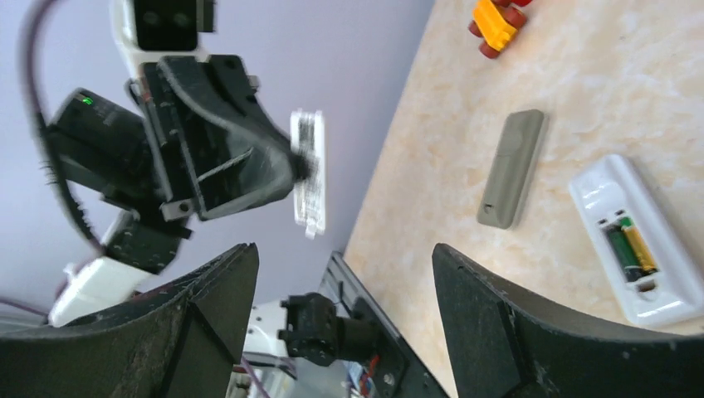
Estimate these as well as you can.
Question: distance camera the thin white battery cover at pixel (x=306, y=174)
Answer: 17.1 centimetres

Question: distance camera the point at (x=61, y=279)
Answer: 68.8 centimetres

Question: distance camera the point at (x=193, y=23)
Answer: 23.5 centimetres

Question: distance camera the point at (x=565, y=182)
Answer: 33.7 centimetres

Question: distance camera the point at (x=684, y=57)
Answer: 27.5 centimetres

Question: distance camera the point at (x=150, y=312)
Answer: 7.8 centimetres

